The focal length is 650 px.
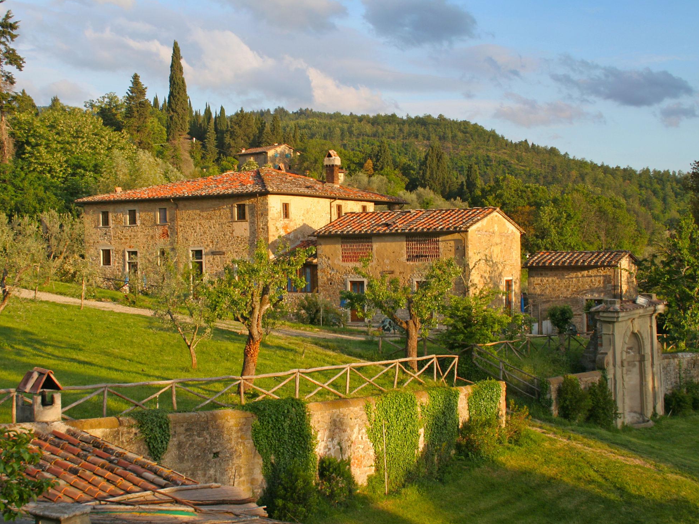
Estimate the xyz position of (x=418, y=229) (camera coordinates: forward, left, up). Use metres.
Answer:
(25.23, -2.65, 1.25)

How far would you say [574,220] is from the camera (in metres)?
49.3

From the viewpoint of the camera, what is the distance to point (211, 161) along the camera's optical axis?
73964 millimetres

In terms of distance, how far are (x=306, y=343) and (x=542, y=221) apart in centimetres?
3141

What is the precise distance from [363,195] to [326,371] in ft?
56.8

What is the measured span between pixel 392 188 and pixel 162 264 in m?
40.5

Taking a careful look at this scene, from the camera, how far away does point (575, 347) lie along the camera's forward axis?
23.3m

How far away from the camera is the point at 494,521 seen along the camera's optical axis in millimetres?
12803

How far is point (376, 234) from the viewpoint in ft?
85.7

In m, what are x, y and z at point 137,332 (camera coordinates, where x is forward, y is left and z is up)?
(19.91, 6.46, -2.15)

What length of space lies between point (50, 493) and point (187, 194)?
2436cm

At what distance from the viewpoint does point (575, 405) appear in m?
19.2

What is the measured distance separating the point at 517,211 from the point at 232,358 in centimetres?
4110

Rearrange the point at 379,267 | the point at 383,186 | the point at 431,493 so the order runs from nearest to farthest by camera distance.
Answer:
the point at 431,493
the point at 379,267
the point at 383,186

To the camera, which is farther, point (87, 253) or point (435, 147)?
point (435, 147)

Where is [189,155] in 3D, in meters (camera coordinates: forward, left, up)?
(73.52, 17.98, 11.99)

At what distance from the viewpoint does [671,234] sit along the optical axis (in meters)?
27.4

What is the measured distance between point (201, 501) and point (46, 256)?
20.7 meters

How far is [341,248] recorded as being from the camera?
2709 cm

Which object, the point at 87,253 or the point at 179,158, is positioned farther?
the point at 179,158

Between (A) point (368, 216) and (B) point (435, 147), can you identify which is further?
(B) point (435, 147)

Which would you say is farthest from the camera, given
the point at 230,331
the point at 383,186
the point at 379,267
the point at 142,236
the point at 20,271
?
the point at 383,186

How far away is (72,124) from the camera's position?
46840mm
